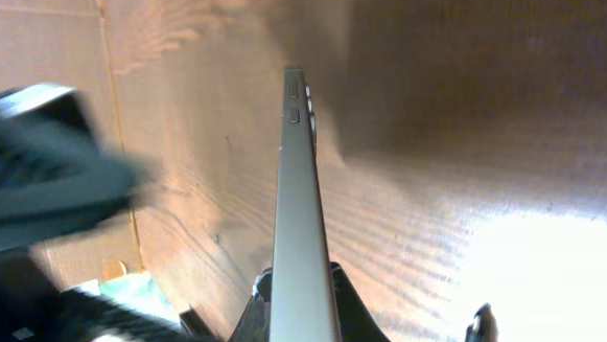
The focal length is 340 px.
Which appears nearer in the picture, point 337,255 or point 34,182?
point 34,182

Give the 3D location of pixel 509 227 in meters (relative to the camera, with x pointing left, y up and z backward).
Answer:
(-0.081, -0.022, -0.135)

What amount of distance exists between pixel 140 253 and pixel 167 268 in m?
0.261

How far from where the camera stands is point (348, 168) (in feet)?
0.659

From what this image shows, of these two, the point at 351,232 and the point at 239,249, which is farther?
the point at 239,249

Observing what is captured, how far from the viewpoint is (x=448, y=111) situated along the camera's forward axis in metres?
0.146

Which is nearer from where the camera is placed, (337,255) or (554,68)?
(554,68)

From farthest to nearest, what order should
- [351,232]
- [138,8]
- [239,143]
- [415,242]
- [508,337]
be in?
[138,8] → [239,143] → [351,232] → [415,242] → [508,337]

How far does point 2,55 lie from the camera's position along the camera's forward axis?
0.611 meters

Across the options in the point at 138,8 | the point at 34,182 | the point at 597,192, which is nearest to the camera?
the point at 34,182

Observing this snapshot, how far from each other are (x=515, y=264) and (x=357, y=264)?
0.091m

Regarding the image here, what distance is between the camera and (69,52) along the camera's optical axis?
0.674 meters

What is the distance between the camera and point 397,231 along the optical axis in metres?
0.180

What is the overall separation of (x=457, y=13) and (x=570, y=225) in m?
0.089

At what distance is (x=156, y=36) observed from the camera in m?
0.443

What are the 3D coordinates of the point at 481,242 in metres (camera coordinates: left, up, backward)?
(-0.075, -0.030, -0.145)

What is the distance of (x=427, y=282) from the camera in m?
0.170

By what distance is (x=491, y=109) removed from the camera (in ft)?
0.435

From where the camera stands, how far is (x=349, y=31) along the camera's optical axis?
0.597 ft

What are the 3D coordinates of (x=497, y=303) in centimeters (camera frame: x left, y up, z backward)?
(-8.2, -5.6, -14.4)

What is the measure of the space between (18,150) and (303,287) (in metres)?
0.066

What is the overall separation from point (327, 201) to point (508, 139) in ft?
0.376

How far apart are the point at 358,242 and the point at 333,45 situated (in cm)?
11.5
